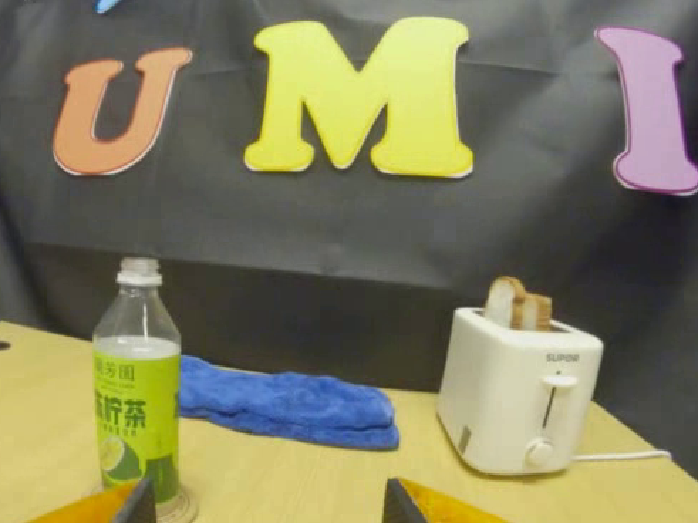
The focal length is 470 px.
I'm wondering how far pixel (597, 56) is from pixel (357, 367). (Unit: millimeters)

Around 688 mm.

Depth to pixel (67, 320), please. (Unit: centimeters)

78 cm.

